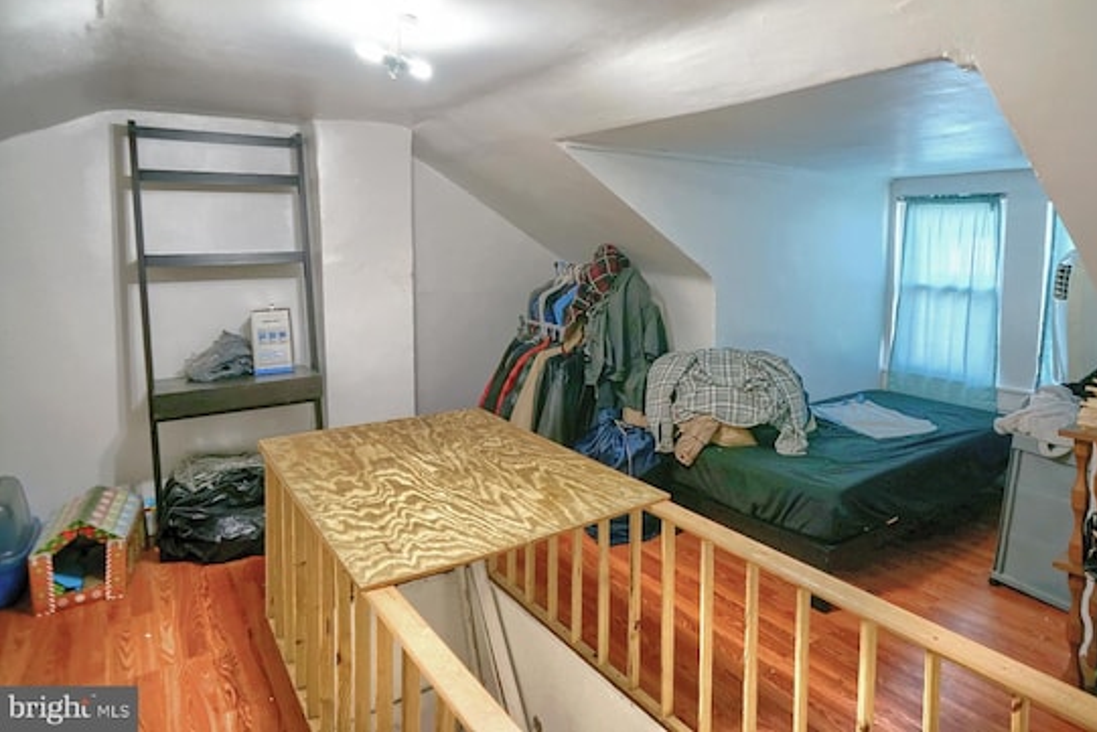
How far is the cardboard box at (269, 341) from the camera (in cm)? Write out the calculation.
Endpoints: (270, 306), (274, 375)
True size: about 35.2 cm
Size in the image = sqrt((274 - 270)^2 + (375 - 306)^2) = 69 px
Focal length: about 670 px
Distance from the camera = focal length * true size / size in the image = 670 * 35.2 / 69 = 341.8 cm
